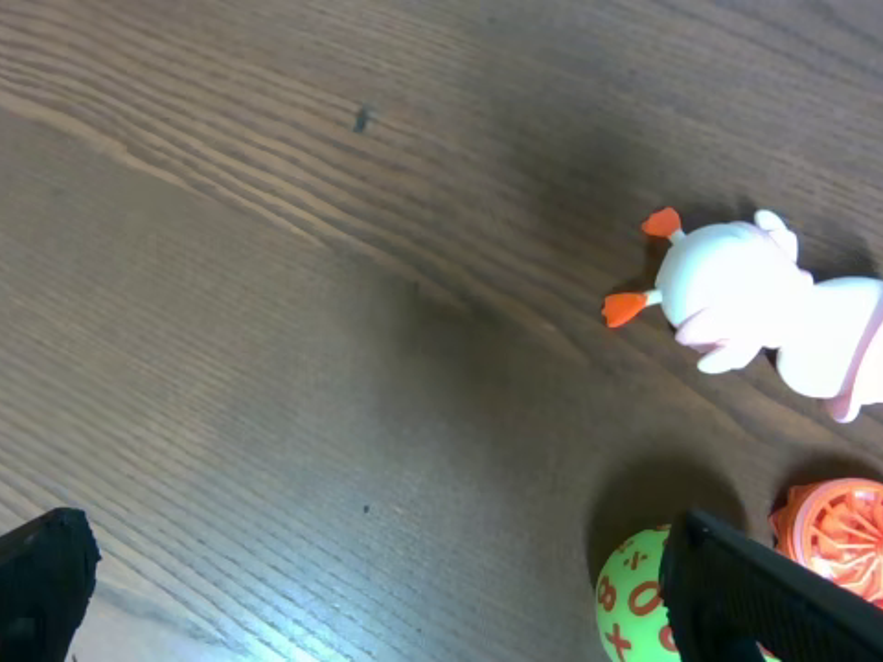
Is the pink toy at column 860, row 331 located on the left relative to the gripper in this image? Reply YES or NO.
NO

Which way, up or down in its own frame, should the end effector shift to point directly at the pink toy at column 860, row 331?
down

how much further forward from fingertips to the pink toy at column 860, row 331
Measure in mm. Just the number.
134

